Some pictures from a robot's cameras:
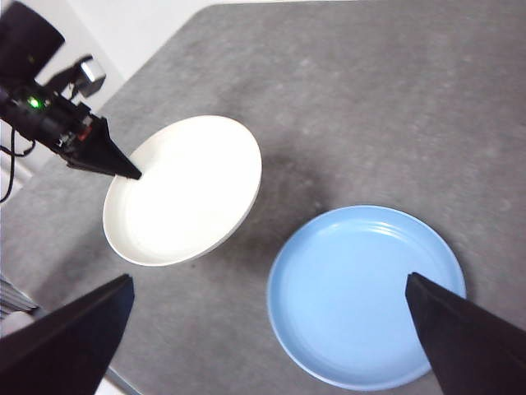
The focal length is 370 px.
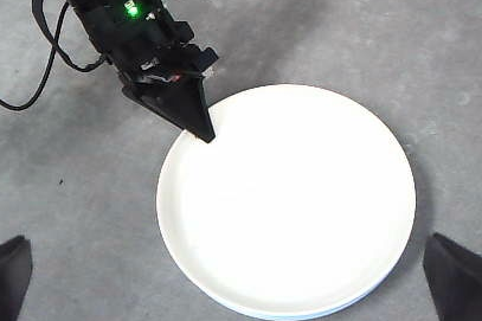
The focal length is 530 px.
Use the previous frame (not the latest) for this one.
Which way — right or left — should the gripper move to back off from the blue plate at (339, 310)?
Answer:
left
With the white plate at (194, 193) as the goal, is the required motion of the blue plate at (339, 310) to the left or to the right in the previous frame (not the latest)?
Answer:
left
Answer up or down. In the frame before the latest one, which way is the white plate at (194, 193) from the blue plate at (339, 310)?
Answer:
up
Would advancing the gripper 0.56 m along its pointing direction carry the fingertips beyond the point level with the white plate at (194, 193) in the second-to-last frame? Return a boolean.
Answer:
true
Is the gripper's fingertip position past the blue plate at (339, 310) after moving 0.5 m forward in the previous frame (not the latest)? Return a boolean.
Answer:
true
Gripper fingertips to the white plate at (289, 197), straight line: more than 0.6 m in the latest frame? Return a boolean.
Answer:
false
